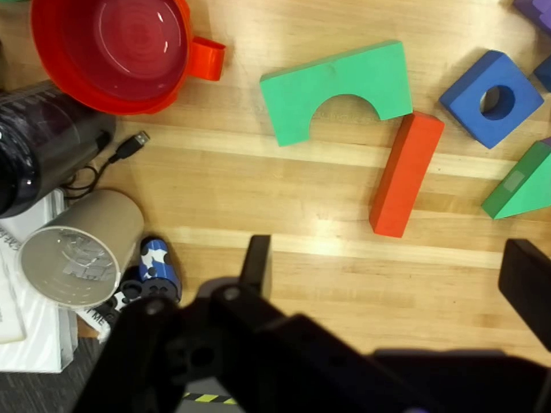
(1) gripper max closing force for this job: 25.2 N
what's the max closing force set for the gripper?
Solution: The max closing force is 25.2 N.
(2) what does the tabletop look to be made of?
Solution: Light-coloured wood planks
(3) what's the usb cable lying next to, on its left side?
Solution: It's next to the dark, shiny bottle-like container.
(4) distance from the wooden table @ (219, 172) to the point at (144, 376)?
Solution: 43.8 cm
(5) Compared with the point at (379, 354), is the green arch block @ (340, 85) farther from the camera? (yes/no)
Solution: yes
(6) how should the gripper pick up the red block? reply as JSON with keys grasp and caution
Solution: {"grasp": "close the jaws across the narrow sides near the middle", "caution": "its top end is right by the green arch, so avoid bumping that"}
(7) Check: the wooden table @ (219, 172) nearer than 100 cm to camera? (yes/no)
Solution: yes
